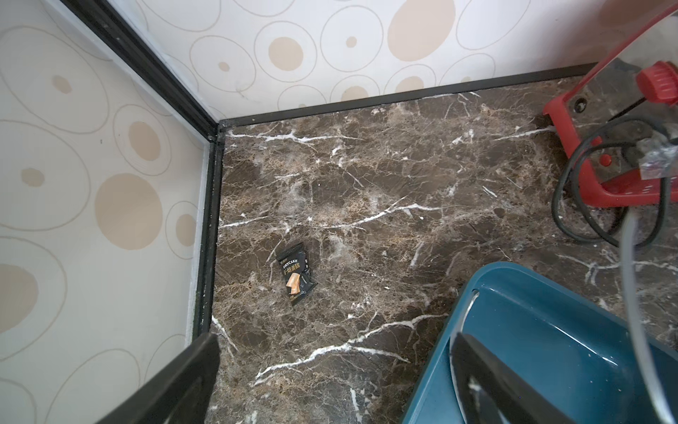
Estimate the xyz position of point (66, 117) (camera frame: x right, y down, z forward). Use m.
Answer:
(-0.318, -0.104, 0.279)

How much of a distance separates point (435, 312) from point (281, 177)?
0.331 metres

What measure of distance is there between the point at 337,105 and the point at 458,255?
352 millimetres

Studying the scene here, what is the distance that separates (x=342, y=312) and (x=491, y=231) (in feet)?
0.858

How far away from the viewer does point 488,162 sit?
404 millimetres

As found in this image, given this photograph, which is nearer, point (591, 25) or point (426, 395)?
point (426, 395)

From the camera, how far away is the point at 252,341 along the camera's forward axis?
1.212ft

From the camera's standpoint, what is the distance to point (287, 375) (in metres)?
0.350

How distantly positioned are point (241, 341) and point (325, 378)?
0.141m

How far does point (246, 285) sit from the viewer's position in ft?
1.296

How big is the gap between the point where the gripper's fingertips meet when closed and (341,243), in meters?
0.300

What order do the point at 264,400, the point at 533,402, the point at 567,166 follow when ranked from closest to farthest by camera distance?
the point at 533,402 → the point at 567,166 → the point at 264,400

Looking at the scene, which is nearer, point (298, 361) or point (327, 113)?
point (298, 361)

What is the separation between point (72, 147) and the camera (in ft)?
0.926

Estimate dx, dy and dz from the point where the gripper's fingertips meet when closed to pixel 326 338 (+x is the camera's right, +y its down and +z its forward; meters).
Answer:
(-0.015, 0.129, 0.262)

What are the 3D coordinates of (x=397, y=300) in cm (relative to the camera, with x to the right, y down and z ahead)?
(9.3, 12.7, 36.1)

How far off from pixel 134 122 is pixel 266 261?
11.31 inches

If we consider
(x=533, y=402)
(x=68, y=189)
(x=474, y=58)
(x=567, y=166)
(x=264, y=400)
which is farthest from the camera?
(x=474, y=58)

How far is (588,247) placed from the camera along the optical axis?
0.350 meters

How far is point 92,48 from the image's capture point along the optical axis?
1.037 feet

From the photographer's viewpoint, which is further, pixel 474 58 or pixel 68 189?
pixel 474 58

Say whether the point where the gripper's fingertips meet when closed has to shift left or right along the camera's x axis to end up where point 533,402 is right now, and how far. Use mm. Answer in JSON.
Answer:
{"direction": "right", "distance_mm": 51}

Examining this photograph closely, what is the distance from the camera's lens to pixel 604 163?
32.6 centimetres

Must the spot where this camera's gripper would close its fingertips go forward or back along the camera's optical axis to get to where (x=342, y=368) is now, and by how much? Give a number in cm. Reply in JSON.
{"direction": "forward", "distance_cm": 24.9}

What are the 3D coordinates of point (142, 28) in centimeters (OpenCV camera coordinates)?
(-28.2, -25.0, 34.6)

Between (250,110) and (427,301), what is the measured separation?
0.483 m

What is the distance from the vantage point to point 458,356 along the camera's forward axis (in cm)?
9.1
